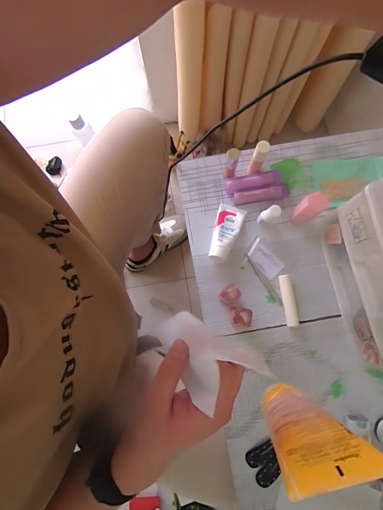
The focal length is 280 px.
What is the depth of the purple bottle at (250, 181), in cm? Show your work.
Opposite edges: (226, 188), (281, 176)
Real size ≈ 9.4 cm
Size in pixels = √((281 - 226)² + (188 - 176)²) = 56 px
Depth = focal length × real size / size in pixels = 280 × 9.4 / 56 = 47.0 cm
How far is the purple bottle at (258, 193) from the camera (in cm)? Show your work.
Opposite edges: (233, 201), (289, 190)
Real size ≈ 9.4 cm
Size in pixels = √((289 - 233)² + (201 - 190)²) = 57 px
Depth = focal length × real size / size in pixels = 280 × 9.4 / 57 = 46.2 cm
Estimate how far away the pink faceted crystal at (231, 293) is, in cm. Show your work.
Opposite edges: (219, 295), (241, 295)
Real size ≈ 3.2 cm
Size in pixels = 241 - 219 = 22 px
Depth = focal length × real size / size in pixels = 280 × 3.2 / 22 = 40.7 cm
